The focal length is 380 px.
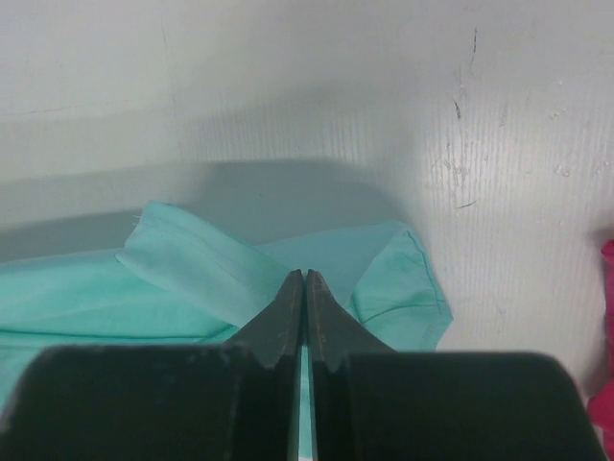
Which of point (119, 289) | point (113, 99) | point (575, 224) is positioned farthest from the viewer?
point (119, 289)

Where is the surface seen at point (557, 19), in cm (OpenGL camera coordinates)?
(15.3, 13.2, -22.8)

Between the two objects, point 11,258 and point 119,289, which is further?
point 11,258

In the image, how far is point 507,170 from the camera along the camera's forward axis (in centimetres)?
26.0

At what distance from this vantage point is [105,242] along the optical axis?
0.364 metres

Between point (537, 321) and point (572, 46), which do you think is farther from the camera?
point (537, 321)

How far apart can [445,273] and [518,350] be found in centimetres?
8.7

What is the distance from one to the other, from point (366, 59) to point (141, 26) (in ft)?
0.585

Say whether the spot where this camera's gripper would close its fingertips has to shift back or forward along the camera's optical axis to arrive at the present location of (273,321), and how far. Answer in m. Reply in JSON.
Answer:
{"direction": "back", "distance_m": 0.055}

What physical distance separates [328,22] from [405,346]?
0.251 m

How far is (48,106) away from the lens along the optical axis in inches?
13.13

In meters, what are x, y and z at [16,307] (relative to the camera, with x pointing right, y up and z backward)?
(-0.295, -0.073, -0.375)

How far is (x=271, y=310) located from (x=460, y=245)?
0.221 m

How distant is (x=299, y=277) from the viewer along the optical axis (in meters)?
0.138

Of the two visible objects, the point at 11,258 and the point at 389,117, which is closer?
the point at 389,117

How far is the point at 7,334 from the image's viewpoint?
1.289 ft

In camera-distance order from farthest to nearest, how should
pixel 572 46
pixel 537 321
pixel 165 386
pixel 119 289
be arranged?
pixel 119 289
pixel 537 321
pixel 572 46
pixel 165 386

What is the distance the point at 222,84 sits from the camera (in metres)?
0.289

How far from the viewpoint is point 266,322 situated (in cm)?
9.4

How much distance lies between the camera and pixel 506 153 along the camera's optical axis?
25.7cm

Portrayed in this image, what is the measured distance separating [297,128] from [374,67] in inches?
2.74

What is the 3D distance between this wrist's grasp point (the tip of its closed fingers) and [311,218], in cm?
15.9

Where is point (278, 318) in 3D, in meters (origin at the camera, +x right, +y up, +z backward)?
(-0.008, -0.021, -0.096)

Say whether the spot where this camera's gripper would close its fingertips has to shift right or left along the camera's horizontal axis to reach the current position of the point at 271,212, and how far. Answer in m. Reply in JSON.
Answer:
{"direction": "left", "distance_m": 0.029}

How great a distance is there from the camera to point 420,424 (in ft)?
0.098

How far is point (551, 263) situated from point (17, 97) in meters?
0.472

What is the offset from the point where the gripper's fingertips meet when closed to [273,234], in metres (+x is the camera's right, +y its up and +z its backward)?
(-0.028, 0.018, -0.168)
